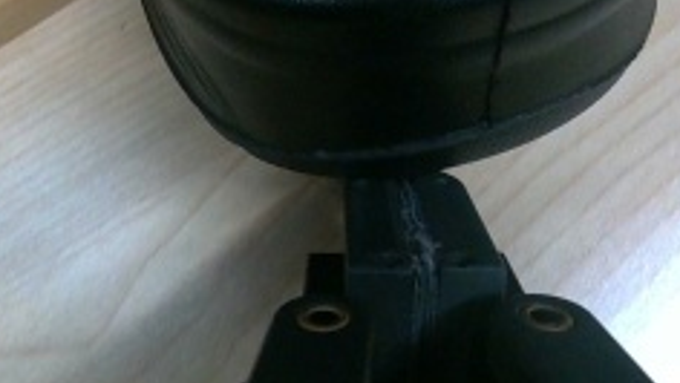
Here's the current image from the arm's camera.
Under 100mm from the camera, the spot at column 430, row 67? Yep
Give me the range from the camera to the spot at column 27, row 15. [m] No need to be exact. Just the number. 0.13
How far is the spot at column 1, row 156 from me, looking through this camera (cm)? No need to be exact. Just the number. 13
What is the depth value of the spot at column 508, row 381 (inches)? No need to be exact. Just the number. 3
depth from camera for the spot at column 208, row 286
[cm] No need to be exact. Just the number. 12
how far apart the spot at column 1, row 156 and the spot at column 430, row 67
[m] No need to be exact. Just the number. 0.10
